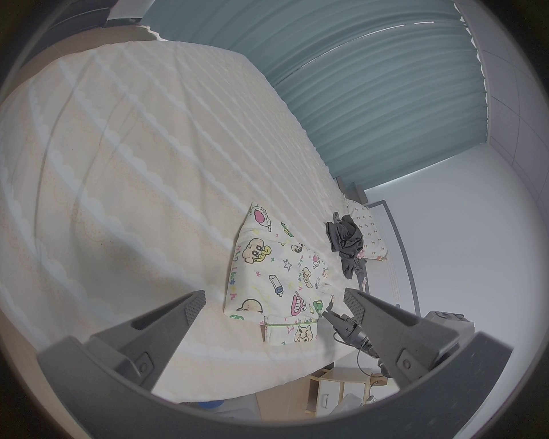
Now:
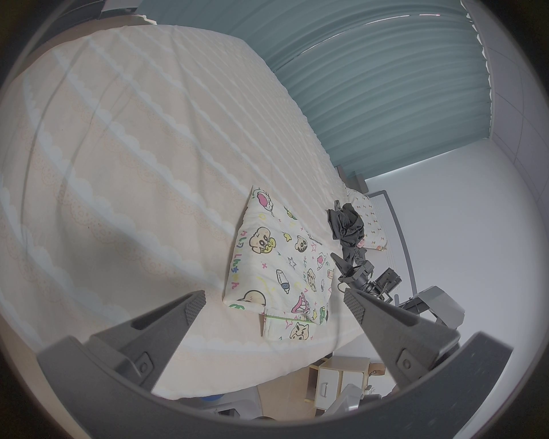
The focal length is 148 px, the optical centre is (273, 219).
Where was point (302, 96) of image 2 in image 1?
[301, 109]
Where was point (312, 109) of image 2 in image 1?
[311, 122]
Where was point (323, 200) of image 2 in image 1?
[322, 213]
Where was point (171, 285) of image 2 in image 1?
[176, 297]
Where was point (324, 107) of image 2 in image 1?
[323, 120]
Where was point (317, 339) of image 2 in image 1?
[315, 350]
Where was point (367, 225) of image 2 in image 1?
[367, 235]
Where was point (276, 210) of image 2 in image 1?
[273, 226]
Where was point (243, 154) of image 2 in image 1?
[243, 173]
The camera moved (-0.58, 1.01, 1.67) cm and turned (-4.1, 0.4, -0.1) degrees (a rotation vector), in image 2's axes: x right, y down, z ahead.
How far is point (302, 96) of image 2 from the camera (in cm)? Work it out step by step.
Same point in image 1: (301, 109)
Lens distortion: too large to triangulate
Depth ≈ 109.9 cm
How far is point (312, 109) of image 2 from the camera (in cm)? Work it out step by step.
Same point in image 1: (311, 122)
Lens distortion: too large to triangulate
Depth ≈ 119.2 cm
